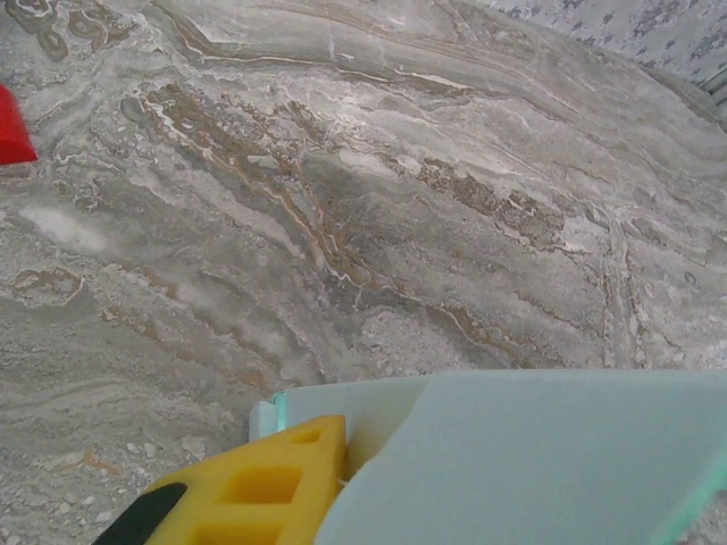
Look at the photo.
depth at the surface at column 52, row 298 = 17.1 centimeters
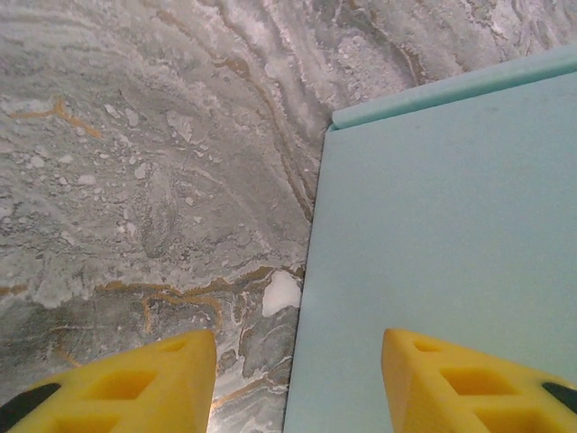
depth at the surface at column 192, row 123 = 12.3 centimeters
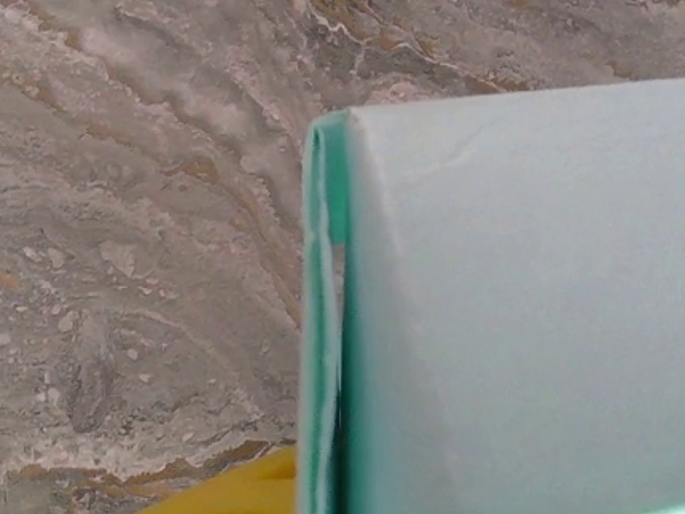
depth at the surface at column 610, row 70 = 24.5 centimeters
